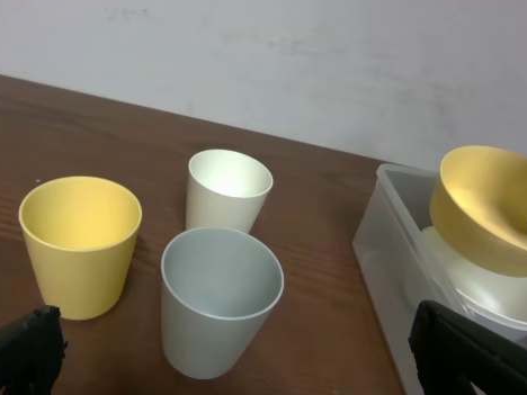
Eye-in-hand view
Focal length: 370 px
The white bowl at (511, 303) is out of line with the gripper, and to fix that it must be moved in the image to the left.
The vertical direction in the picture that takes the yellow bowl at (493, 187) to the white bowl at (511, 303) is down.
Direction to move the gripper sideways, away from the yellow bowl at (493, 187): left.
